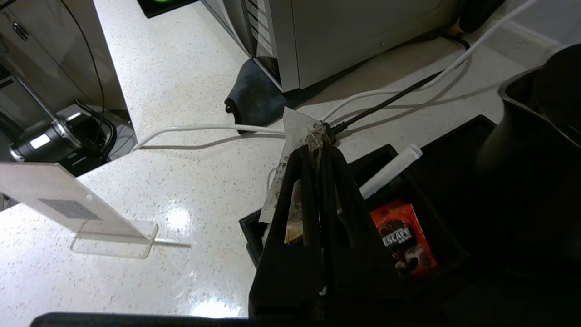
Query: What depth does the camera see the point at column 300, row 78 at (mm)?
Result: 417
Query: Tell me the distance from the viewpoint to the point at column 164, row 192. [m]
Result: 0.379
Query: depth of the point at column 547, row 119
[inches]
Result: 6.6
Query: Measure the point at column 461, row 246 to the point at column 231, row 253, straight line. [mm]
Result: 230
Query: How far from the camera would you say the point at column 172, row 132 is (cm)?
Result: 44.0
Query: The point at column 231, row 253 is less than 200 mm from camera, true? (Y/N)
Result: N
